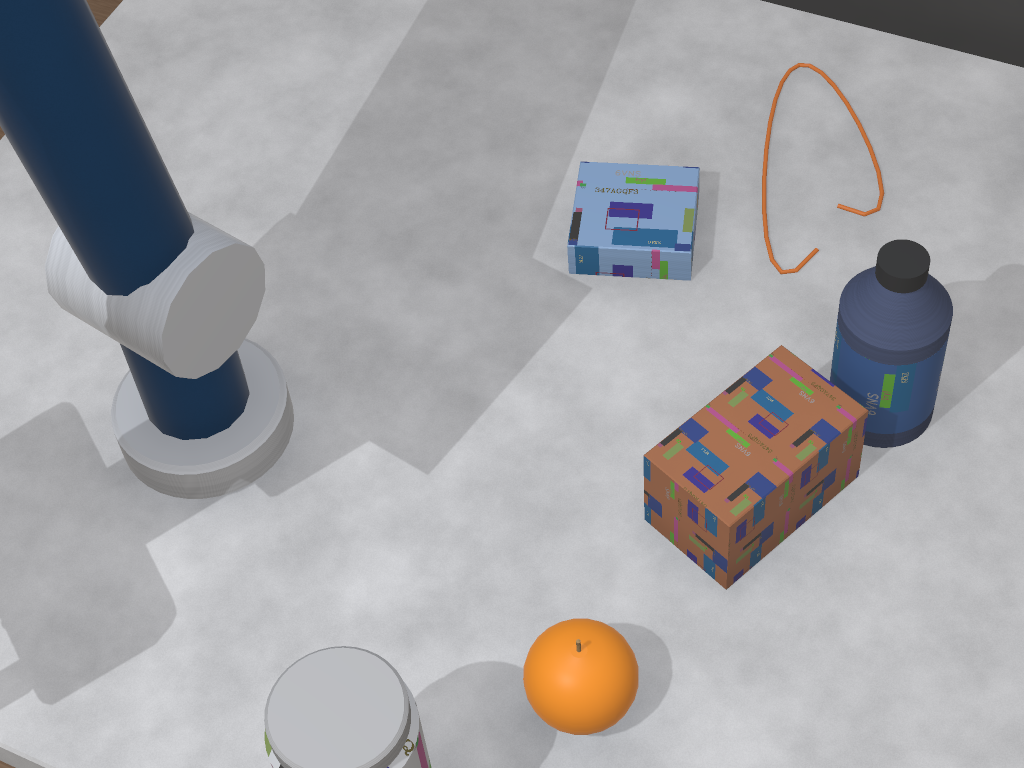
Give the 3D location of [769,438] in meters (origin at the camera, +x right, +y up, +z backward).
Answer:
(0.150, -0.032, -1.042)

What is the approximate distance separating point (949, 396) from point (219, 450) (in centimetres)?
46.3

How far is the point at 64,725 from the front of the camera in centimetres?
103.9

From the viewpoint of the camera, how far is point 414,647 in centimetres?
105.5

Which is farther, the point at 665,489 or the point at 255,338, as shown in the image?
the point at 255,338

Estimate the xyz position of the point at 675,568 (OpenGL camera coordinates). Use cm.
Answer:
(9.8, -11.1, -107.5)

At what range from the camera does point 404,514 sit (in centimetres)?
111.2

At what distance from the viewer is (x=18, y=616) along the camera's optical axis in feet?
3.563

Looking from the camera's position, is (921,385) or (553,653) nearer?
(553,653)

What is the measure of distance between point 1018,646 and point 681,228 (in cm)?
35.6

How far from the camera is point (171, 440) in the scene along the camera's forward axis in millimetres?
1115

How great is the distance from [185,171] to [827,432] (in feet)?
1.746

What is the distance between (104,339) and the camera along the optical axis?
1.215m

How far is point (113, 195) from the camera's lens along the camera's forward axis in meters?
0.930

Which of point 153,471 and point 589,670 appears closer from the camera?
point 589,670

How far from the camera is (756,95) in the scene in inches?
51.77

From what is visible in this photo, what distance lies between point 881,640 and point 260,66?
0.657m
